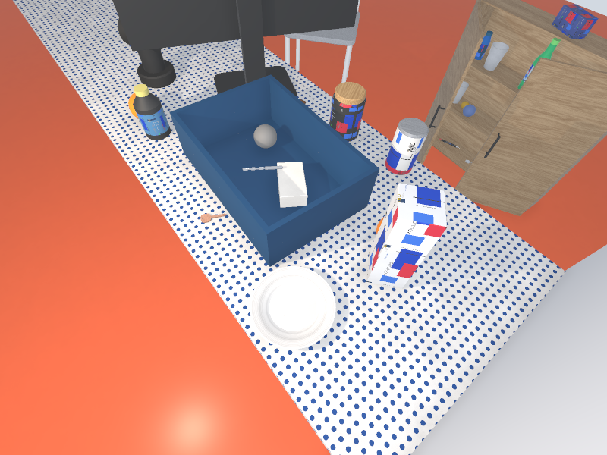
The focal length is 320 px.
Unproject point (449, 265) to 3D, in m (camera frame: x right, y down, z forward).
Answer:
(0.294, 0.077, 0.653)

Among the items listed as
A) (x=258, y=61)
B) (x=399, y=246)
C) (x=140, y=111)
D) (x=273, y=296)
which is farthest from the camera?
(x=258, y=61)

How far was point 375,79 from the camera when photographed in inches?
99.15

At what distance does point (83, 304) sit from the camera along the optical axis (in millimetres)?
1445

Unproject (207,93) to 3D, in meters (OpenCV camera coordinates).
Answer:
(-0.276, -0.385, 0.932)

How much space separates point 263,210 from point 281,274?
16.3 cm

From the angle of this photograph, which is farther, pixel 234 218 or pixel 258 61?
pixel 258 61

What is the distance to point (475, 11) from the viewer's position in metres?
1.476

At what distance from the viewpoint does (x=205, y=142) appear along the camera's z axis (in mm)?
798

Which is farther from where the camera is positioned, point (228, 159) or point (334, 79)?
point (334, 79)

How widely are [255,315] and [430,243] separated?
1.028 feet

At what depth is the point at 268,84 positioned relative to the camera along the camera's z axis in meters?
0.793

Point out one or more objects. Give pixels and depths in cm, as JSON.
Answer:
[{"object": "block", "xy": [291, 184], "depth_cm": 70.2}, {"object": "plate", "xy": [292, 307], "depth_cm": 58.8}, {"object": "bottle", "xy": [150, 114], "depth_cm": 75.6}, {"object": "box", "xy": [406, 234], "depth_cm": 47.6}]

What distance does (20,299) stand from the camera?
1447 mm

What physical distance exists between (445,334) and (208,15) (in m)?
0.860

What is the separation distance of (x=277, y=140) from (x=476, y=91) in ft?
5.244

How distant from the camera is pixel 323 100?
93.8 centimetres

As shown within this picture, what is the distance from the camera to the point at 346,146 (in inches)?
26.14
